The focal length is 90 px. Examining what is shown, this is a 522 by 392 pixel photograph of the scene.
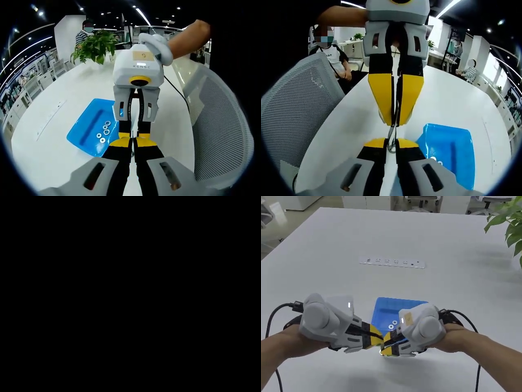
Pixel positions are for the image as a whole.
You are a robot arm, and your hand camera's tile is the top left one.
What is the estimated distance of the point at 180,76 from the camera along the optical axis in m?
2.244

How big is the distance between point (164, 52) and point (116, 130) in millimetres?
188

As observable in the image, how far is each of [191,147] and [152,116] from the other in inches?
6.43

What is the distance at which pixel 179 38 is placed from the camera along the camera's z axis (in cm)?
17.2

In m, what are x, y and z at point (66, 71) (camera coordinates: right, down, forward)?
(-2.076, -0.849, 2.066)

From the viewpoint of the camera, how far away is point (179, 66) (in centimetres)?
290.1

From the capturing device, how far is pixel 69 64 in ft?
6.901

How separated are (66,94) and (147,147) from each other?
1.777 feet

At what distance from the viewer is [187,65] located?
10.369ft

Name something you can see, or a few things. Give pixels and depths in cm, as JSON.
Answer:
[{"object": "blue container", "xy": [84, 132], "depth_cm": 22.2}]

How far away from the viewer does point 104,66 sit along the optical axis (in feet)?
2.321

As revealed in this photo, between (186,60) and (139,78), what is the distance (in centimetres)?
524.5

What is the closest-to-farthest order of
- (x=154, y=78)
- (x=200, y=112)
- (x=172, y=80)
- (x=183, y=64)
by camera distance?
(x=154, y=78)
(x=200, y=112)
(x=172, y=80)
(x=183, y=64)

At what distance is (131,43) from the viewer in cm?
170.3

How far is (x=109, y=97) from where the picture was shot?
0.362 meters

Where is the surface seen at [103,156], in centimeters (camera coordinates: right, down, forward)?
(-2.5, 5.0, 6.0)

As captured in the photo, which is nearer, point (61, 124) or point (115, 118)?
point (115, 118)

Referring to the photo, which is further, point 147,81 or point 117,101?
point 117,101
